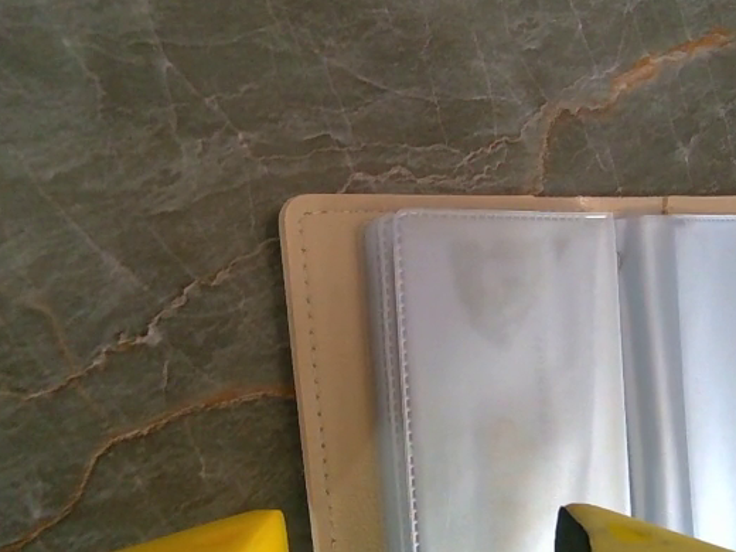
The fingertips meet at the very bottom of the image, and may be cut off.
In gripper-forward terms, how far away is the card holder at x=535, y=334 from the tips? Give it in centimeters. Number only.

3.6

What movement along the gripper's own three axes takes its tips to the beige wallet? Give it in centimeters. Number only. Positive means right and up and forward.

[-1.8, +4.4, +3.4]

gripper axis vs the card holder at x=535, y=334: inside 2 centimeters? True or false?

false

